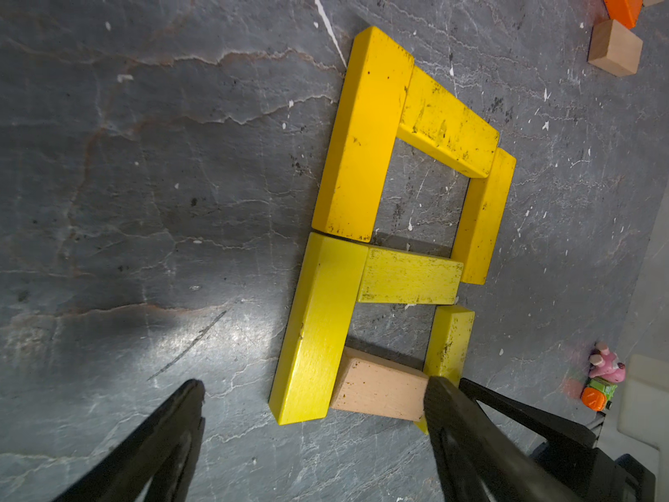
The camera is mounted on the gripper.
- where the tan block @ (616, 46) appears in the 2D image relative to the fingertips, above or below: above
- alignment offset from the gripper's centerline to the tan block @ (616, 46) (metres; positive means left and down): (-0.282, -0.122)
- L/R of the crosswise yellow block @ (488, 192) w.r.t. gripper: right
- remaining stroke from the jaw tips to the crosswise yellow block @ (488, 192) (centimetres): 12.5
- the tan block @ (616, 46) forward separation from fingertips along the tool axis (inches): 9.7
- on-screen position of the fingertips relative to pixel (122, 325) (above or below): below
